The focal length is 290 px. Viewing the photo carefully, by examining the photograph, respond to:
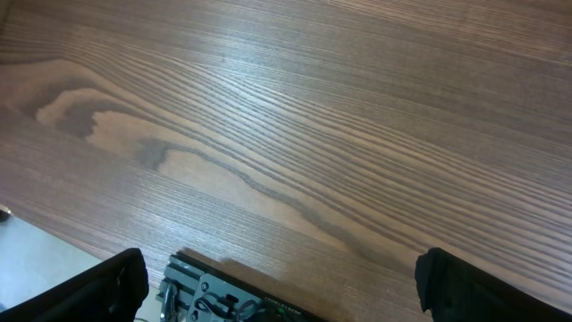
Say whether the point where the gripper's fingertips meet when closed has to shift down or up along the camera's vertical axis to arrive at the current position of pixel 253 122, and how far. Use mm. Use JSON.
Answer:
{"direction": "up", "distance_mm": 82}

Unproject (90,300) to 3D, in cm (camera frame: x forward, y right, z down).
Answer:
(7.0, -4.8, 3.4)

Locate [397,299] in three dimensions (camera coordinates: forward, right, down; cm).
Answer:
(31.9, 12.2, 15.2)

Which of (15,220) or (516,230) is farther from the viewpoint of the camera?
(15,220)

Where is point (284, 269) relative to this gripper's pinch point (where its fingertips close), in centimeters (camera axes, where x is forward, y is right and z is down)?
(24.9, -0.1, 9.5)

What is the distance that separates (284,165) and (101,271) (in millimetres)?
281

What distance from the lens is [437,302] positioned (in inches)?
3.54

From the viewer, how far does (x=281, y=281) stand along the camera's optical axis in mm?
344

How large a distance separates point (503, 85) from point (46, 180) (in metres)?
0.603

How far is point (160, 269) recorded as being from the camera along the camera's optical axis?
37.4 cm

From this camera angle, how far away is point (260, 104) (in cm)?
36.2

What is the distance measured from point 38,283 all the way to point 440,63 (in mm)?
604

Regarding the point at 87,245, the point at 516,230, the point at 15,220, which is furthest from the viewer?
the point at 15,220

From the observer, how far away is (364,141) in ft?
1.102

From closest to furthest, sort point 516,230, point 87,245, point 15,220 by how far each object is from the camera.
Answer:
point 516,230 → point 87,245 → point 15,220

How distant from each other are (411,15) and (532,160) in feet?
0.675

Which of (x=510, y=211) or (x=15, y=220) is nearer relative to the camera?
(x=510, y=211)

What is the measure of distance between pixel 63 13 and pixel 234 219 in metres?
0.401

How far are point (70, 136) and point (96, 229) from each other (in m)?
0.139

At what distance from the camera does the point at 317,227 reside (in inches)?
13.39

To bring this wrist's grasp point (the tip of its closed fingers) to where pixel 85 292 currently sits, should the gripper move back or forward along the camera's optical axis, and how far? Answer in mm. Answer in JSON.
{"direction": "back", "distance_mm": 27}

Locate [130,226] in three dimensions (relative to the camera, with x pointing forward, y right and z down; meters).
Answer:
(0.386, -0.209, 0.087)

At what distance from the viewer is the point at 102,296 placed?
0.244ft

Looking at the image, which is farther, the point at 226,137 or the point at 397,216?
the point at 226,137

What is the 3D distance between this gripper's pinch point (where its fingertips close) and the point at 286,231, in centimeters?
25.6

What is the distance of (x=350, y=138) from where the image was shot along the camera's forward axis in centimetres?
33.9

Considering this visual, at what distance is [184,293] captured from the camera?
344 millimetres
